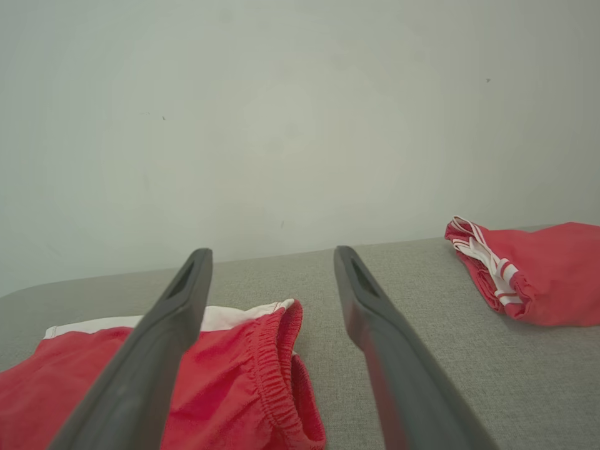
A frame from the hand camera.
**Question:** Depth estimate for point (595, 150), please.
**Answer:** Estimated at 54.6 cm.

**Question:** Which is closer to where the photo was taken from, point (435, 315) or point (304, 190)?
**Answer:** Point (435, 315) is the nearer one.

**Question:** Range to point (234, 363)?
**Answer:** That's 18.8 cm.

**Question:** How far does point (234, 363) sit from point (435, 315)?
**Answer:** Close to 19.7 cm.

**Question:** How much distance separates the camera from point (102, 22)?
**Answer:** Roughly 55.3 cm from the viewpoint.

